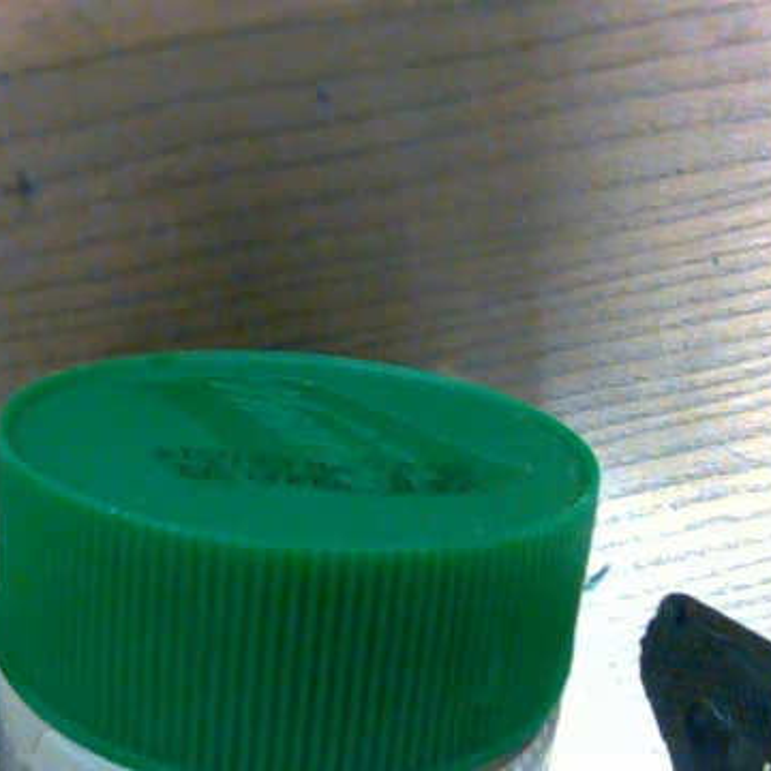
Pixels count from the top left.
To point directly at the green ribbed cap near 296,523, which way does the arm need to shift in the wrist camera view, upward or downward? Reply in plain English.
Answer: To point straight at the green ribbed cap near 296,523, the robot's hand shifts in its camera picture up.
